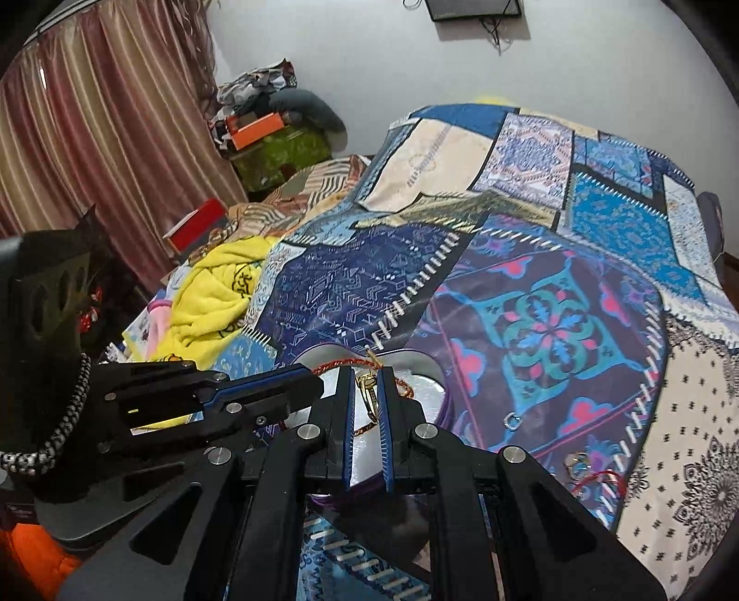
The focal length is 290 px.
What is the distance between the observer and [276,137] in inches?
50.76

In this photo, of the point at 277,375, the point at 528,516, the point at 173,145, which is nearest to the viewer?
the point at 528,516

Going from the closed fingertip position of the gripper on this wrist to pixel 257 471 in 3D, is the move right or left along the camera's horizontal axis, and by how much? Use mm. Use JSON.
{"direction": "left", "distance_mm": 29}

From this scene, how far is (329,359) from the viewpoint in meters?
0.182

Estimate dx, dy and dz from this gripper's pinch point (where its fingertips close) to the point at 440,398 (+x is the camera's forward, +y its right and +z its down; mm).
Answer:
(9, 40, 11)

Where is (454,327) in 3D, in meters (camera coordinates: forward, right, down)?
(0.197, 0.067, 0.015)

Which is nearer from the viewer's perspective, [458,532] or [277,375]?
[458,532]

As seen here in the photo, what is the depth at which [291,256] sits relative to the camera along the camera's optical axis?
1.254 feet

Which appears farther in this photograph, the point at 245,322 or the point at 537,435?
the point at 245,322

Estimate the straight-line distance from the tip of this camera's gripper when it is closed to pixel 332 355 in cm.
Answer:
5.6

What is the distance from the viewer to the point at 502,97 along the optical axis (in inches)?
35.95

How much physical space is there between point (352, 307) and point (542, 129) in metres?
0.603

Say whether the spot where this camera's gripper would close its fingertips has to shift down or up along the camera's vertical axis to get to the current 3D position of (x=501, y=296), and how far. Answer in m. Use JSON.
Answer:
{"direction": "up", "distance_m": 0.044}

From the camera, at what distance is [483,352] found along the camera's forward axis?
7.09 inches

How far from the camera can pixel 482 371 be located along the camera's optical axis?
17.3cm

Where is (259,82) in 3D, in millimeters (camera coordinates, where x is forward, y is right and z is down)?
(1159, -560, -1244)

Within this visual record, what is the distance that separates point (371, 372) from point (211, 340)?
0.356m

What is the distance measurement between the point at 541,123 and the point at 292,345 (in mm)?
685

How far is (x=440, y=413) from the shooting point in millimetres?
132

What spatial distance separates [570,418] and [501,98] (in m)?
1.378

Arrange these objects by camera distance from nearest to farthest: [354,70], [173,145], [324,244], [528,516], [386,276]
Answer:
[528,516] → [386,276] → [324,244] → [354,70] → [173,145]

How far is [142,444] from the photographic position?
0.071 meters

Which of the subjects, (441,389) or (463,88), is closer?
(441,389)

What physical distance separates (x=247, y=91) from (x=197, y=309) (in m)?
1.473

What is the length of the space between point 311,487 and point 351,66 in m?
1.708

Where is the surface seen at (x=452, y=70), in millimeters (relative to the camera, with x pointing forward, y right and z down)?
(932, 426, -1084)

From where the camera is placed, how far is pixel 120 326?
1.206 meters
